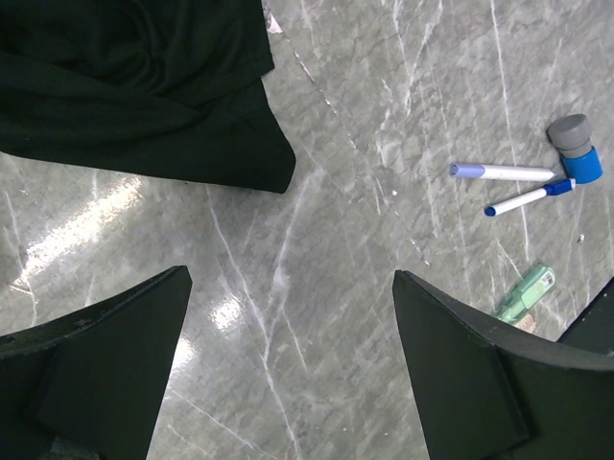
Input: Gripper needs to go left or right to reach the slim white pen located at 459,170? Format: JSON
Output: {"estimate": "right"}
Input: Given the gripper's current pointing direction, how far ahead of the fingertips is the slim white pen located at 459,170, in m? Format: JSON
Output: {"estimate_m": 0.173}
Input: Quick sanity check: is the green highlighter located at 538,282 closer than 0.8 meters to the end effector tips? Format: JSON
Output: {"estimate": true}
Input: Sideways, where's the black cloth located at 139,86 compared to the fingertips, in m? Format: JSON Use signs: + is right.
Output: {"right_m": -0.092}
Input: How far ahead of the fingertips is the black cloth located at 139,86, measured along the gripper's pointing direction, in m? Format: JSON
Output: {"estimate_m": 0.119}
